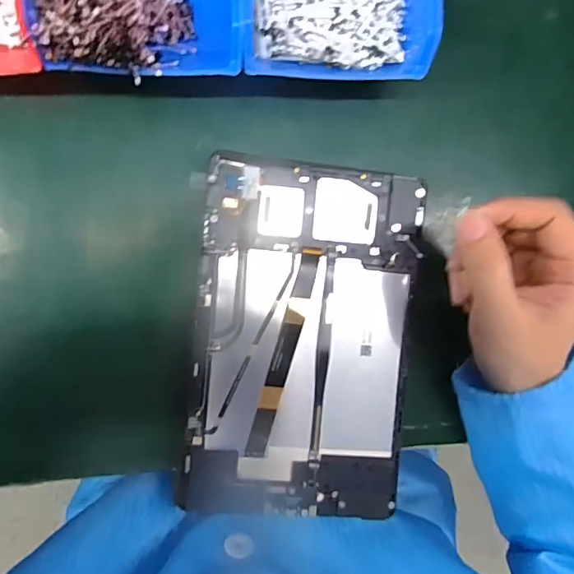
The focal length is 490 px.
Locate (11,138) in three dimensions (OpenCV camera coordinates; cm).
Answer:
(-18.7, -10.1, 33.0)

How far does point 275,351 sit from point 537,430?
17.3 centimetres

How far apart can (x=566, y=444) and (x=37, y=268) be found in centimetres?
36.8

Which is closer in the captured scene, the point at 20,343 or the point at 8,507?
the point at 20,343

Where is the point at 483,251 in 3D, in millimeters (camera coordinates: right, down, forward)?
(109, -20, 269)

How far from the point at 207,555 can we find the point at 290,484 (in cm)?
7.0

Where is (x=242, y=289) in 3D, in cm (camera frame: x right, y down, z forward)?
(-3.1, 0.1, 33.2)

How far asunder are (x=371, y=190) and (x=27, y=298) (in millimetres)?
252

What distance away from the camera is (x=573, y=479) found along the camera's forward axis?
30.9cm

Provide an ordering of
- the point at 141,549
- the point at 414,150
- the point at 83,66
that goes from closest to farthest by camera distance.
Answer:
the point at 83,66, the point at 141,549, the point at 414,150

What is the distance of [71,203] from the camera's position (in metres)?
0.34

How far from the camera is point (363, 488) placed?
34.1 centimetres

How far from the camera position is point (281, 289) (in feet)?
1.10

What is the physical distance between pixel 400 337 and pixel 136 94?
25.3 centimetres

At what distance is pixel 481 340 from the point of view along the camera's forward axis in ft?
0.95

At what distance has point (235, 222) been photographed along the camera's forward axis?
0.33m

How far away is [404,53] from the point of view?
0.34 m

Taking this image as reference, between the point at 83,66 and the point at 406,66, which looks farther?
the point at 406,66

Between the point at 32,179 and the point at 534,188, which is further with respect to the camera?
the point at 534,188

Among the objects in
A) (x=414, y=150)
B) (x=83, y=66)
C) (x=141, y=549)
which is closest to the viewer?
(x=83, y=66)

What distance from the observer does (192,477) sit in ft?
1.08

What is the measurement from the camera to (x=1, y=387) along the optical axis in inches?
13.45

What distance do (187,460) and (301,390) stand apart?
0.300 ft
